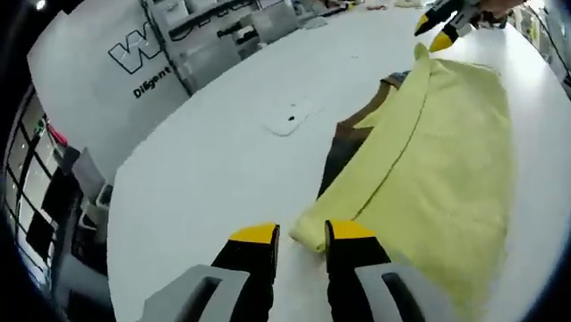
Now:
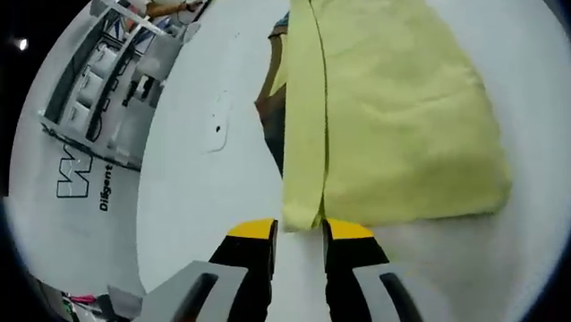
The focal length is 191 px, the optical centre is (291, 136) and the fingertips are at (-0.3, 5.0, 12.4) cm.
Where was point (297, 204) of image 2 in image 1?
[313, 224]
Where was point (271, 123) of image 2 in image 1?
[341, 148]
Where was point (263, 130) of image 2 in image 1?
[330, 148]
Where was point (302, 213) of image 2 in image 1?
[316, 233]
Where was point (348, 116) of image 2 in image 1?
[401, 187]
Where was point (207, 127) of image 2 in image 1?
[281, 110]
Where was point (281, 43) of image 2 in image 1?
[388, 92]
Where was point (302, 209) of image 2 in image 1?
[317, 230]
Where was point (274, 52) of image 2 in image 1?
[378, 95]
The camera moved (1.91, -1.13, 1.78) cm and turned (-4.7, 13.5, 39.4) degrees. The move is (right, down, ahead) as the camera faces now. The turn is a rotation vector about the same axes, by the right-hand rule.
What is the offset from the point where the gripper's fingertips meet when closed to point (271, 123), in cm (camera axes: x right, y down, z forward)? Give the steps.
Same point in image 1: (341, 148)
Lens distortion: small
Without the rotation = (341, 148) rotated by (4.7, -13.5, -39.4) degrees = (290, 115)
Disparity in x = 290 - 271 = 19 px
Pixels from centre = 290 - 291 = -1 px
Depth = (focal length * move right - pixels from centre * move ahead) / disparity = (191 * 1.91 - (-1) * 1.78) / 19 = (364.81 - (-1.78)) / 19 = 366.59 / 19 = 19.3 cm
Right of the camera = (x - centre x) * depth / focal length = (271 - 291) * 19.3 / 191 = -2.0 cm
Down from the camera = (y - centre y) * depth / focal length = (123 - 136) * 19.3 / 191 = -1.3 cm
From the fingertips = (right, down, depth) - fingertips = (-2.0, -1.3, 19.3) - (-0.3, 5.0, 12.4) = (-1.7, -6.3, 6.9) cm
Is that point where the fingertips would close? no
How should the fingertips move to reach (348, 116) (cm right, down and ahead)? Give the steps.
Same point in image 1: (401, 187)
Lens distortion: too large to triangulate
Depth: about 14.5 cm
Right of the camera: about 4.5 cm
Down from the camera: about -1.6 cm
From the fingertips = (right, down, depth) - fingertips = (4.5, -1.6, 14.5) - (-0.3, 5.0, 12.4) = (4.8, -6.6, 2.1) cm
Is that point where the fingertips would close? no
